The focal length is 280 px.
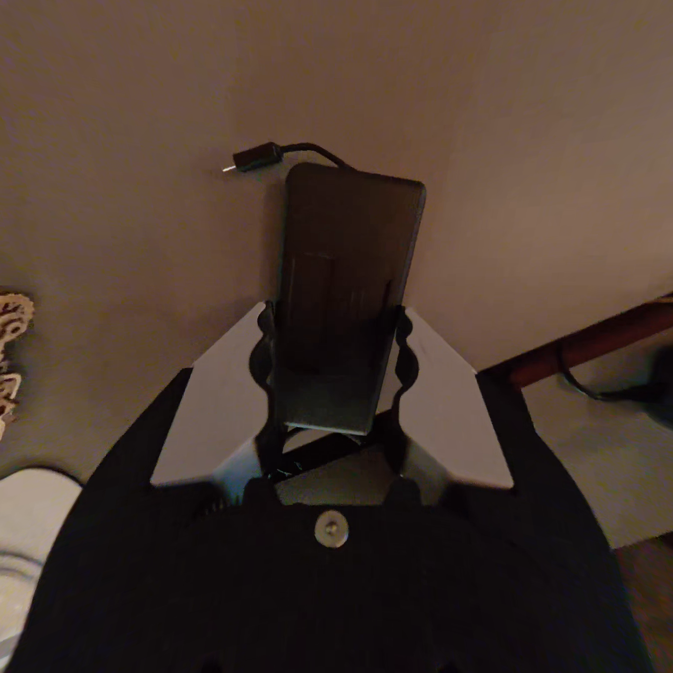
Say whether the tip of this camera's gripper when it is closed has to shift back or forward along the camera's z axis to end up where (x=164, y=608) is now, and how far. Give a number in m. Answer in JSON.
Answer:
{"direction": "back", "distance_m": 0.111}

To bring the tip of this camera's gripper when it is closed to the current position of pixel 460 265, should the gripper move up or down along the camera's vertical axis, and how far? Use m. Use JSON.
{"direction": "up", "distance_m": 0.024}

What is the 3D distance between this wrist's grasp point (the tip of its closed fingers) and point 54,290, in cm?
16.0

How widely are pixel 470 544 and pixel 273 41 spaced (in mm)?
190

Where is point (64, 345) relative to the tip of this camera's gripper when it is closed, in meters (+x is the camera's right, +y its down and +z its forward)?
(-0.163, 0.020, 0.016)

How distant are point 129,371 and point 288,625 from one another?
0.181 m

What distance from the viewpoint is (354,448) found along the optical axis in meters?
0.190

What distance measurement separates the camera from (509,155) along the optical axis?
137mm

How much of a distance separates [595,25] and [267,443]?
213mm

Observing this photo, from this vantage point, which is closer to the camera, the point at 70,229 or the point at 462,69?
the point at 462,69

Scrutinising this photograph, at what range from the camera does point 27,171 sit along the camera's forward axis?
14.1 cm

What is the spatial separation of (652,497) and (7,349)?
16.93 inches

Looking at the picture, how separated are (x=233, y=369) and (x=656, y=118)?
218 millimetres

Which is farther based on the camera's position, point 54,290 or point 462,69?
point 54,290

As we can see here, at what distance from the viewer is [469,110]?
0.132m

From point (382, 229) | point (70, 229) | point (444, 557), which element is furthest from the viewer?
point (70, 229)

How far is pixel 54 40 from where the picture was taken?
0.126 m

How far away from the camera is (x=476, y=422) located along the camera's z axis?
7.5 centimetres

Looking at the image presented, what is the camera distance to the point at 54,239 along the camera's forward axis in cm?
15.1

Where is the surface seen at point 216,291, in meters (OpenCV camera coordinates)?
(-0.067, -0.026, 0.159)

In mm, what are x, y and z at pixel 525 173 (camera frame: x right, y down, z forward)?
(93, -80, 139)

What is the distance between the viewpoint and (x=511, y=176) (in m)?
0.140

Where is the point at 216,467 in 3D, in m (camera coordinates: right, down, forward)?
(-0.027, 0.030, 0.064)

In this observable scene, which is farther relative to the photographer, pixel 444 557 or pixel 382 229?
pixel 382 229

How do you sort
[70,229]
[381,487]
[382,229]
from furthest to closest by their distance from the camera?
[381,487] → [70,229] → [382,229]

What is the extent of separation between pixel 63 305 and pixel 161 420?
5.75 inches

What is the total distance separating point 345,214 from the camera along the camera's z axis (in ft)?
0.398
